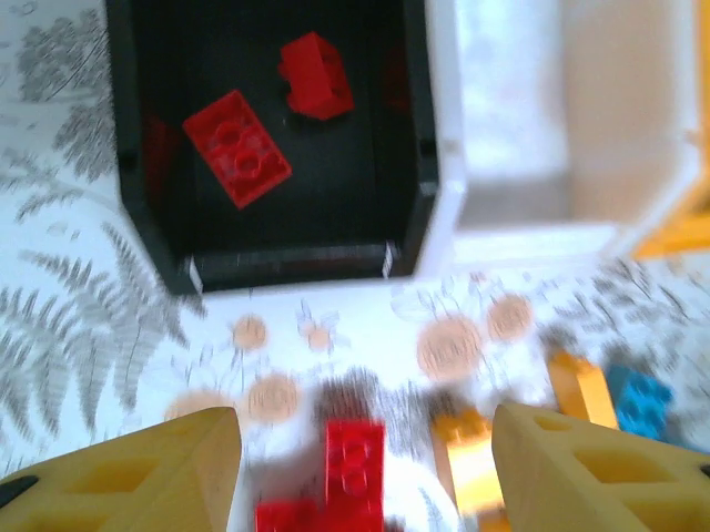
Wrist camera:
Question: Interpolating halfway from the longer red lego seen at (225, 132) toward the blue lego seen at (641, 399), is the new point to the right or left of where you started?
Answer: right

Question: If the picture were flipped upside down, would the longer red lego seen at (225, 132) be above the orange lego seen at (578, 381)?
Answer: no

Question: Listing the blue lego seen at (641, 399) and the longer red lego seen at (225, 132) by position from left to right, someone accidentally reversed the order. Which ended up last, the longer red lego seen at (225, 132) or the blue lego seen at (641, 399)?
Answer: the longer red lego

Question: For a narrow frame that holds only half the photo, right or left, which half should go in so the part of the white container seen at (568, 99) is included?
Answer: right

